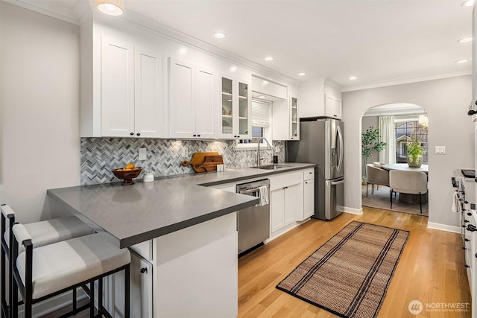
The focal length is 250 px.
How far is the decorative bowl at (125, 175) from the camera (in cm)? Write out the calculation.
Opposite edges: (112, 171), (142, 169)
True size ≈ 26.7 cm
Apparent size = sqrt((142 - 112)^2 + (171 - 169)^2) = 30 px
Distance from the camera = focal length * true size / apparent size = 250 * 26.7 / 30 = 222.5 cm
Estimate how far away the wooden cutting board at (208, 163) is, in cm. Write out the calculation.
Opposite edges: (194, 165), (223, 163)
True size ≈ 35.8 cm
Apparent size = sqrt((223 - 194)^2 + (165 - 163)^2) = 29 px
Distance from the camera = focal length * true size / apparent size = 250 * 35.8 / 29 = 308.6 cm
